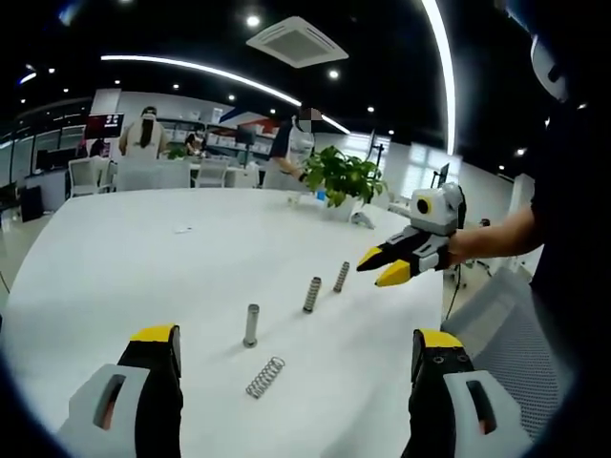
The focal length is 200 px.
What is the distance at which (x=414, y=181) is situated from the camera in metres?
4.310

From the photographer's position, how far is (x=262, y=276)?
1.160 feet

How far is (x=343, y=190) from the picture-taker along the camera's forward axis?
33.95 inches

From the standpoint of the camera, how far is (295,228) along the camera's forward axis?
2.189 feet

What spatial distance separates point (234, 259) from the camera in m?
0.391

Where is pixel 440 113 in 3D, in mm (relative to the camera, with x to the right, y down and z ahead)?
(2678, -2389, 2649)

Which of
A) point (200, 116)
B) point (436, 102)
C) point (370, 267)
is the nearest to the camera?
point (370, 267)

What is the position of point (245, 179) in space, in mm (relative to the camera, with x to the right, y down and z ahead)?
(-935, -952, 3195)

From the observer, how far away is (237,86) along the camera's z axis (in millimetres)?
3878

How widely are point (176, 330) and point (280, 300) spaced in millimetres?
218

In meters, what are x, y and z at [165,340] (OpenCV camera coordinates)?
(-0.069, 0.052, 0.075)

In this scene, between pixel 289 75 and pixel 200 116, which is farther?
pixel 200 116

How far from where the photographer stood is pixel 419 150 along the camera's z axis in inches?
161.55

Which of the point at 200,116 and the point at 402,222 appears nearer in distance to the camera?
the point at 402,222

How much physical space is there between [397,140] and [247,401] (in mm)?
5673

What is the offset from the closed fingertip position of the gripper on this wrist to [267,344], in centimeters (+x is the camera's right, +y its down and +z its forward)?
(-4.4, 6.9, 9.7)

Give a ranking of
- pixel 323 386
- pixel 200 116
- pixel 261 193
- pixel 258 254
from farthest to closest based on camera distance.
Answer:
pixel 200 116
pixel 261 193
pixel 258 254
pixel 323 386

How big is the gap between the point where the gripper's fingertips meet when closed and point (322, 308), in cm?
19.6

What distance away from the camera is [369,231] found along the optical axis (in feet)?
2.838

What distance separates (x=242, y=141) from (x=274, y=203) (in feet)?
11.847

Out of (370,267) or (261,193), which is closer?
(370,267)

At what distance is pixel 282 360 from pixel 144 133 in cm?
220.0

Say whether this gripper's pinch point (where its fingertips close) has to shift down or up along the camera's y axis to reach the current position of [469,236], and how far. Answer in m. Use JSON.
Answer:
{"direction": "up", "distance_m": 0.060}

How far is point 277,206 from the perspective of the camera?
3.069 ft

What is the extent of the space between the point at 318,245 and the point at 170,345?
0.502 m

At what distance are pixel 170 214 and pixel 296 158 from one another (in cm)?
112.5

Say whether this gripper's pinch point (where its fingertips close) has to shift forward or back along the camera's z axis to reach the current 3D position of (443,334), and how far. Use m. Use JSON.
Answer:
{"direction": "back", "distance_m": 0.030}
